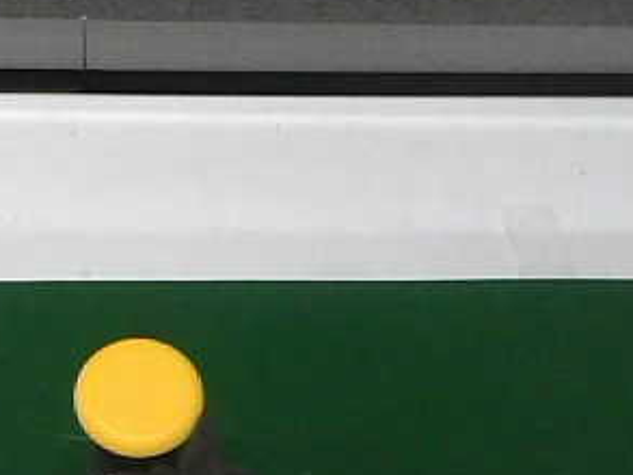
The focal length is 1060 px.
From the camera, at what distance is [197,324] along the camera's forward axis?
0.407 meters

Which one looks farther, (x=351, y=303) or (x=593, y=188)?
(x=593, y=188)

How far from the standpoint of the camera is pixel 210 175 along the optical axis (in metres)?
0.539

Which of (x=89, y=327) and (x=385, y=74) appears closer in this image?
(x=89, y=327)

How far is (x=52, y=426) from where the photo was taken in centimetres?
37.1

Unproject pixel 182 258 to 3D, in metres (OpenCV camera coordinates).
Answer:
(-0.064, 0.010, 0.507)

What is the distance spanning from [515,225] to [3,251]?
255 mm

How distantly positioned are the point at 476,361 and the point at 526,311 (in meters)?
0.034

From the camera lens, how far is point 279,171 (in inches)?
21.59

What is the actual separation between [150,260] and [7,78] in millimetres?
139

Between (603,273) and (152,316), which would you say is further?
(603,273)

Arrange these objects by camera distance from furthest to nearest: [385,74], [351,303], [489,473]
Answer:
[385,74] → [351,303] → [489,473]

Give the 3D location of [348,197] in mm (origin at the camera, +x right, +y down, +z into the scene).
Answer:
(16, -20, 546)

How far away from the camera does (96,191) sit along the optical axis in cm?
52.0

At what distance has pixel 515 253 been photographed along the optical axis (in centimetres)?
54.2

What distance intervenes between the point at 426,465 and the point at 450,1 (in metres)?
0.246

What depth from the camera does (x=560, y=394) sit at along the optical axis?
0.416 metres

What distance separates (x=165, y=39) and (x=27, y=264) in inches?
5.36

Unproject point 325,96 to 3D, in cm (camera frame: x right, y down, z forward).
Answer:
(0.4, -7.7, 58.8)

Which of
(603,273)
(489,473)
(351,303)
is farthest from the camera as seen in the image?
(603,273)

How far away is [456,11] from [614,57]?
110 mm

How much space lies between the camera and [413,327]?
423mm

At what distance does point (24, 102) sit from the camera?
21.51 inches
